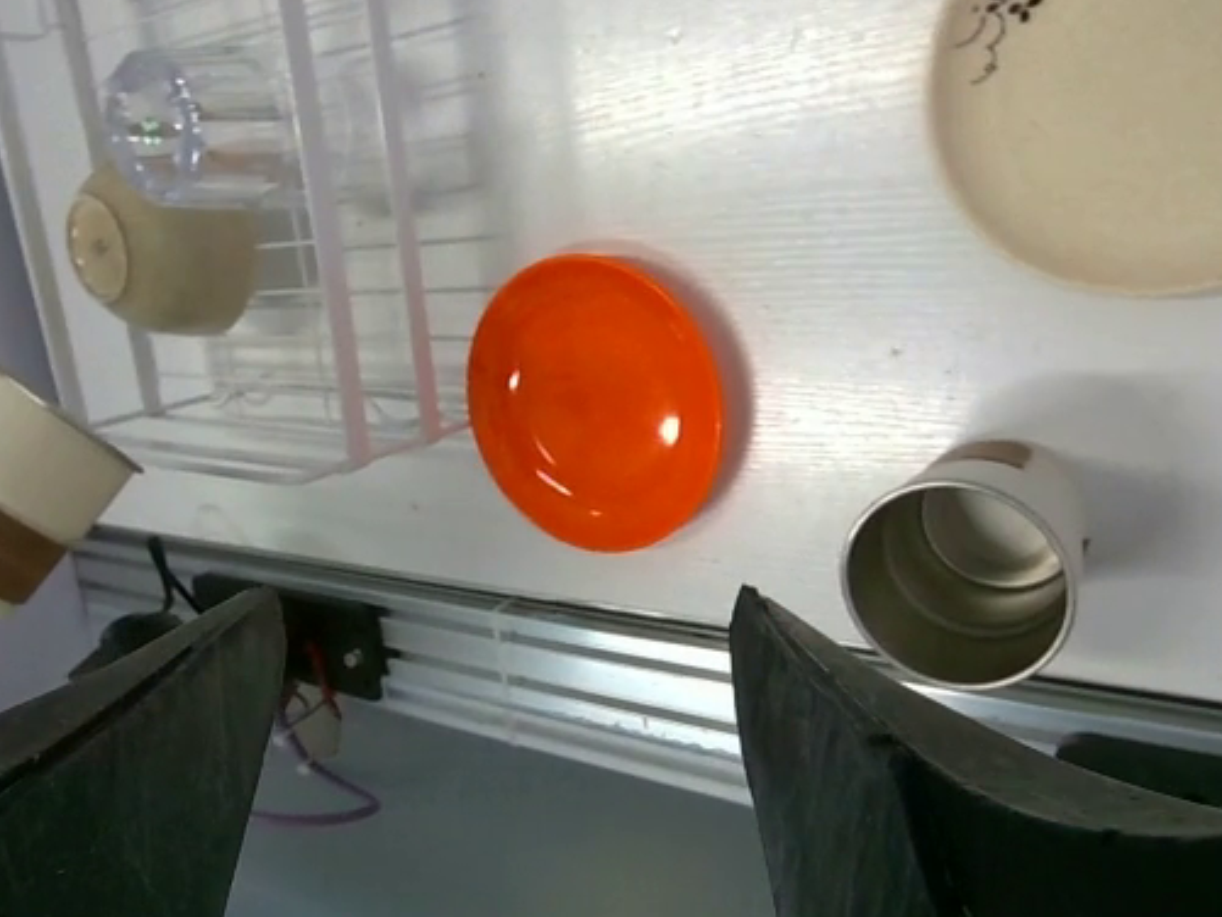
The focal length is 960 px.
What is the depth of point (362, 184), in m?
0.548
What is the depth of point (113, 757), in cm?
9.2
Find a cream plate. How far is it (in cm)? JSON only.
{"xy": [1115, 62], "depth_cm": 32.6}
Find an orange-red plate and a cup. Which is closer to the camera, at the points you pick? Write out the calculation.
Orange-red plate: at (596, 393), depth ~ 48.6 cm
Cup: at (959, 562), depth ~ 40.1 cm
Compare the depths: 40.1 < 48.6
Answer: cup
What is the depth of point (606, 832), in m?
0.580
